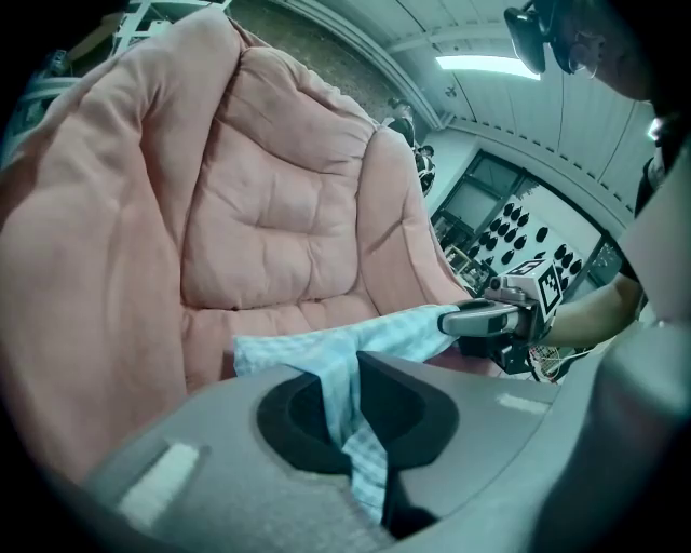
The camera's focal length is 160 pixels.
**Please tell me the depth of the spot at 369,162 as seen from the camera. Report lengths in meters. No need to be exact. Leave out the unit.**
0.38

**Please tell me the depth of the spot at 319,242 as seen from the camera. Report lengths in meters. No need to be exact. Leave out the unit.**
0.34

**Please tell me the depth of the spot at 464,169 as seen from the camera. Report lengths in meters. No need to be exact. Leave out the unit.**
2.52

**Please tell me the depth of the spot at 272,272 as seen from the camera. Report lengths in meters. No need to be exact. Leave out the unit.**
0.27

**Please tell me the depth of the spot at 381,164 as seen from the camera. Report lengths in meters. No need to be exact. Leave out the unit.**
0.37

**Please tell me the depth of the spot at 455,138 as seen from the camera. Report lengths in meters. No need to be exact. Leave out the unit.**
2.44

